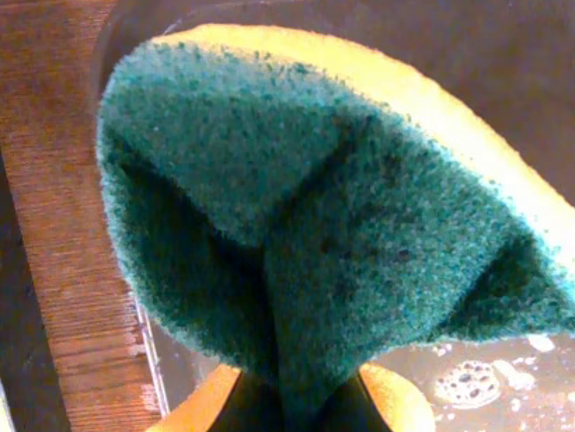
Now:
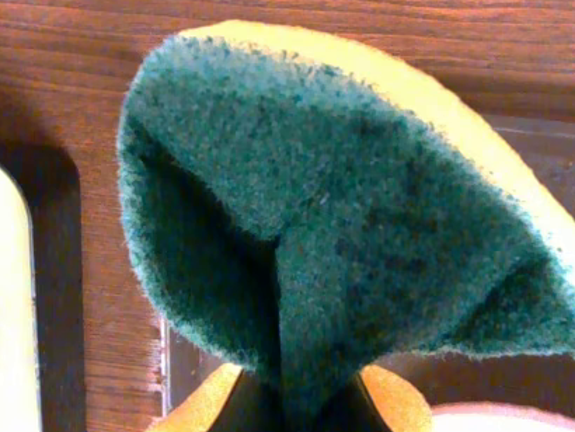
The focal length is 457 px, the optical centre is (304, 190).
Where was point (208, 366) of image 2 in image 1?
hidden
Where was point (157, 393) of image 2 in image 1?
[140, 355]
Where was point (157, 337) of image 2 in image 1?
[126, 290]
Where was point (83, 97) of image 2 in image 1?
out of view
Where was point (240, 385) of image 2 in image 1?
on the gripper
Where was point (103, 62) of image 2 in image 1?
out of view
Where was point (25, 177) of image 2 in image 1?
out of view
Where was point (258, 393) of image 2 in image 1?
on the gripper
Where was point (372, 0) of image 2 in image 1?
out of view
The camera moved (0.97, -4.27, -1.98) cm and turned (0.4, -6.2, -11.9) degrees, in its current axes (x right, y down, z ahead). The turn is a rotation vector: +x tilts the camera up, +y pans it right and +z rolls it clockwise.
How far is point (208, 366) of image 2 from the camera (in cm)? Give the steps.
Same point in image 1: hidden, so can't triangulate
Depth by eye ≈ 22.3 cm
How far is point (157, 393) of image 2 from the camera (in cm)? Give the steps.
Same point in image 1: (140, 355)
Lens distortion: small
Without the rotation = (140, 355) rotated by (-0.4, 6.2, 11.9) degrees = (164, 322)
Shift in y = 322 - 393 = -71 px
Pixels from centre = 322 - 190 = 132 px
Depth = (focal length × move down - pixels from centre × move ahead) / shift = (457 × (-4.27) - 132 × (-1.98)) / (-71) = (-1951.39 - (-261.36)) / (-71) = -1690.03 / (-71) = 23.8 cm
